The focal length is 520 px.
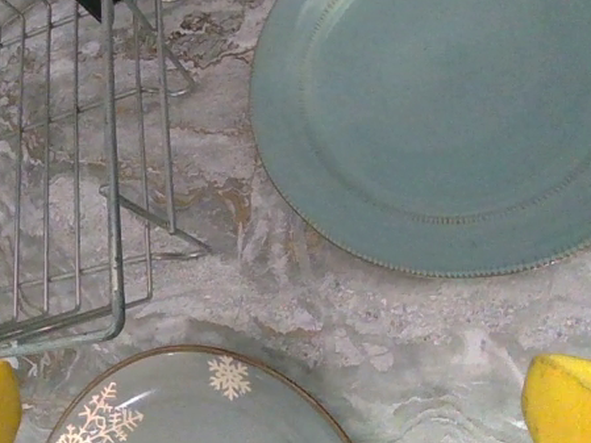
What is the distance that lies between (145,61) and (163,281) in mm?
161

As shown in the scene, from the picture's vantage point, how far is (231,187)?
1.038 ft

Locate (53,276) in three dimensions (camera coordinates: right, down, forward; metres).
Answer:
(-0.167, 0.038, 0.347)

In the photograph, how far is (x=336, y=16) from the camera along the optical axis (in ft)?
0.998

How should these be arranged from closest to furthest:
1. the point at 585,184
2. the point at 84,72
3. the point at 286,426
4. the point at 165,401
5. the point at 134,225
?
the point at 585,184 < the point at 286,426 < the point at 165,401 < the point at 134,225 < the point at 84,72

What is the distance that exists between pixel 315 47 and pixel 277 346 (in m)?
0.175

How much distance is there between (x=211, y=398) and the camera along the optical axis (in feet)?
0.920

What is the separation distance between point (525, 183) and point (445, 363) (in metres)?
0.096

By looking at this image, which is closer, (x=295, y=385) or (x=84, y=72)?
(x=295, y=385)

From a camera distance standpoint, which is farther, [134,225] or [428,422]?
[134,225]

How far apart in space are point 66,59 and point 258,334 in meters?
0.265

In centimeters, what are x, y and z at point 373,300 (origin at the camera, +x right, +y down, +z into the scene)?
(4.0, 4.1, 27.6)

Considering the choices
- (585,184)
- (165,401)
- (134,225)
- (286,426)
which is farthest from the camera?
(134,225)

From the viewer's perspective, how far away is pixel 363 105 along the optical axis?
29.0 cm

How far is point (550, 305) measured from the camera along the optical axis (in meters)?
0.249

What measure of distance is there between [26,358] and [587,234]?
34.0 cm

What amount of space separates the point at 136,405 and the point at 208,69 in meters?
0.215

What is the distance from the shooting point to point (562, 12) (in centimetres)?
26.2

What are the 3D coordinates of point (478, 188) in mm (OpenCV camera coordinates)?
(91, -17, 260)

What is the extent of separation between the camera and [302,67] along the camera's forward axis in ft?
0.986

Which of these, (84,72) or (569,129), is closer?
(569,129)

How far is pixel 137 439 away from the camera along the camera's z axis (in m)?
0.293

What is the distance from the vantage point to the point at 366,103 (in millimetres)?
290
